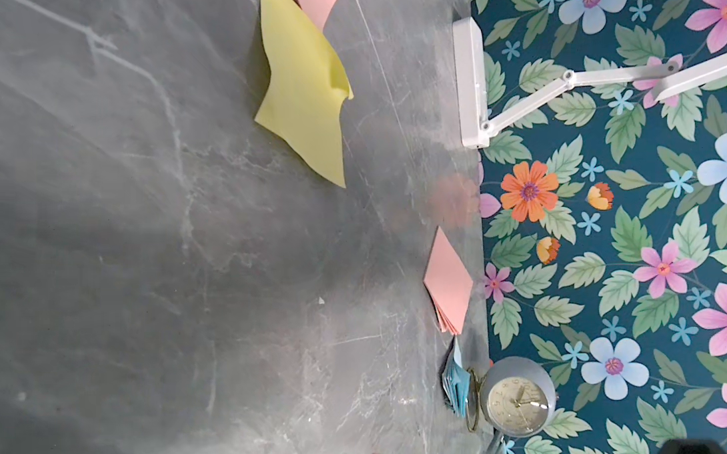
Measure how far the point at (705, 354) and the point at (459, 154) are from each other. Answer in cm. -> 43.4 centimeters.
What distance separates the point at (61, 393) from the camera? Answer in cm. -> 12.9 centimeters.
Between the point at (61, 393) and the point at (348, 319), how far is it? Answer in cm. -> 16.7 centimeters.
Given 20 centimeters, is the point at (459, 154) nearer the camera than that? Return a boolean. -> False
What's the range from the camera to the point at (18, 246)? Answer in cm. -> 12.7 centimeters.
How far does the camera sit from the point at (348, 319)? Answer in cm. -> 27.7 centimeters.
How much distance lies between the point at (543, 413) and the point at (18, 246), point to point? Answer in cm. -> 50.3 centimeters.
